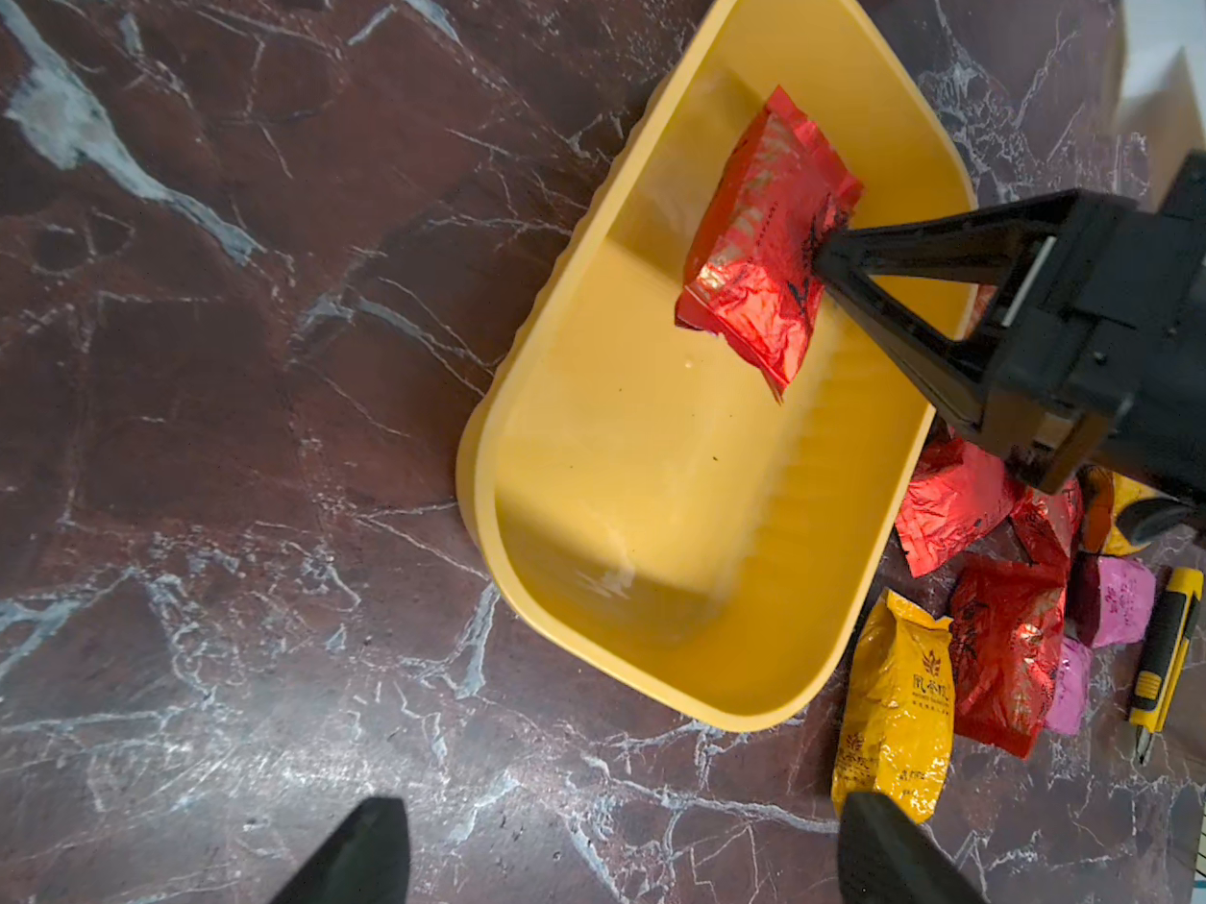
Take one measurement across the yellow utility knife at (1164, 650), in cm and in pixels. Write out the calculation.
Physical span ≈ 15.1 cm
Edges: (1137, 760), (1185, 568)
Span in pixels = √((1185 − 1137)² + (760 − 568)²) = 198 px
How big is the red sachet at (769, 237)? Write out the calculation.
Physical span ≈ 8.2 cm
Edges: (732, 346), (810, 121)
Span in pixels = √((810 − 732)² + (346 − 121)²) = 238 px
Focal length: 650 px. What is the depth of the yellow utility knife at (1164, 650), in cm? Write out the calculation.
Distance from the camera = focal length × physical span ÷ span in pixels = 650 × 15.1 ÷ 198 = 49.6 cm
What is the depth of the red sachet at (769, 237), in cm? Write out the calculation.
Distance from the camera = focal length × physical span ÷ span in pixels = 650 × 8.2 ÷ 238 = 22.4 cm
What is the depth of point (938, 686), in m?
0.329
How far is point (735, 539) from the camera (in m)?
0.300
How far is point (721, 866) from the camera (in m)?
0.305
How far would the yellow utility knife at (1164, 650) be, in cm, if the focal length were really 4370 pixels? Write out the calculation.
Distance from the camera = focal length × physical span ÷ span in pixels = 4370 × 15.1 ÷ 198 = 333.3 cm
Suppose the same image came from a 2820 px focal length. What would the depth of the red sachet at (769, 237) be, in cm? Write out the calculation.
Distance from the camera = focal length × physical span ÷ span in pixels = 2820 × 8.2 ÷ 238 = 97.2 cm
